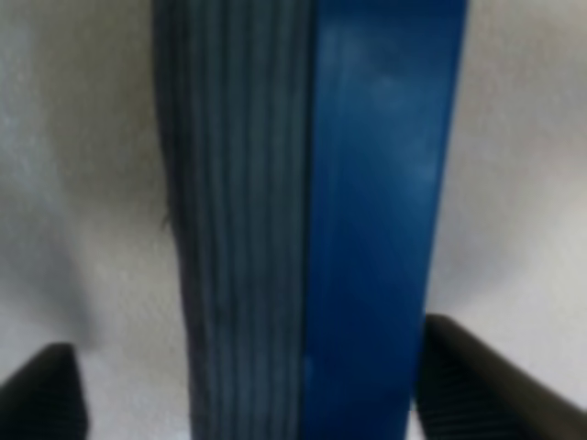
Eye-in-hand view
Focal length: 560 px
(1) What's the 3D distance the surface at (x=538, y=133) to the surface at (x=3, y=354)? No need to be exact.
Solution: Approx. 0.12 meters.
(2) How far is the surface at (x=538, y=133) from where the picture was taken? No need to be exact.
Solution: Approx. 0.11 meters.
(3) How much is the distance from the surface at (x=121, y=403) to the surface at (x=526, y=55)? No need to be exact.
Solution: Approx. 0.12 meters.
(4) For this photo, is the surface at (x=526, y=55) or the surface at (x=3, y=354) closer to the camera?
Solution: The surface at (x=526, y=55).
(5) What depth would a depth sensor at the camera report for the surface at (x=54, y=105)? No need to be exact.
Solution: Approx. 0.10 meters.
